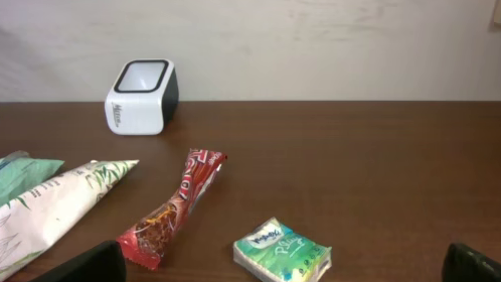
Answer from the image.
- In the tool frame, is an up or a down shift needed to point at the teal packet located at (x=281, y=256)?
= down
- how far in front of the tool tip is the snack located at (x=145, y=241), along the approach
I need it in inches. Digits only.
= 6.5
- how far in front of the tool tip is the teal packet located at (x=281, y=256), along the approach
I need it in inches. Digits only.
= 5.4
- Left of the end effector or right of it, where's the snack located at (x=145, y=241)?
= left
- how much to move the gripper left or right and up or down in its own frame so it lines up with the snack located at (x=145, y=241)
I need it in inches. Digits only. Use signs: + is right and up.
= [-5.1, -5.6]
